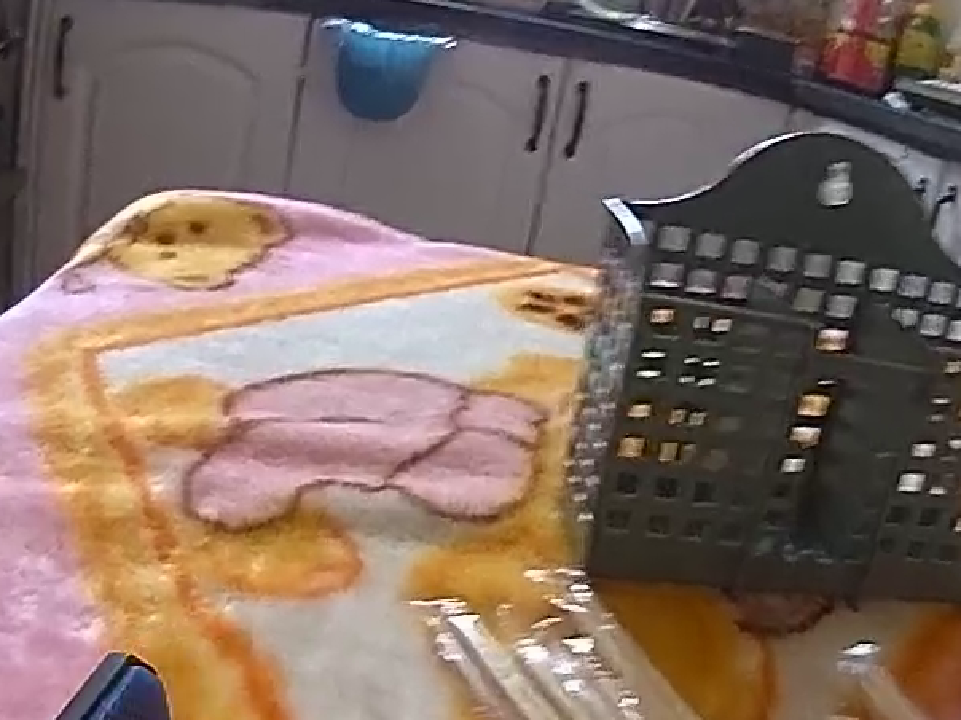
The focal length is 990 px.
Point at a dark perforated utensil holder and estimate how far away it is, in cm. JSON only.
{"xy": [756, 319], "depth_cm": 30.8}
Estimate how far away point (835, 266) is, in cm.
37.8
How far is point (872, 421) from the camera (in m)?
0.33
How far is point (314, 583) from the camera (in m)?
0.31
